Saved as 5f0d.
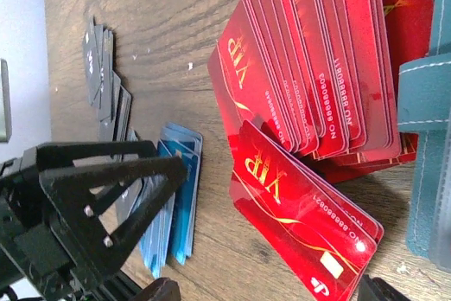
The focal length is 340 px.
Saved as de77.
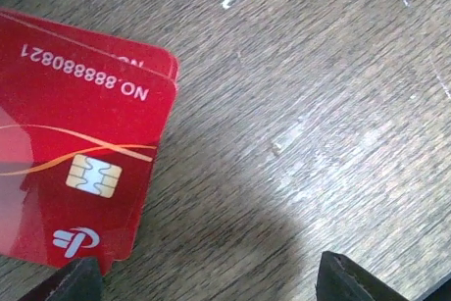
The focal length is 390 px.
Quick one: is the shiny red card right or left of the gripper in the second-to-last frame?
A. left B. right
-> B. right
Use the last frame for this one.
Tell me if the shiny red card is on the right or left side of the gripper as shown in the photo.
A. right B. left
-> B. left
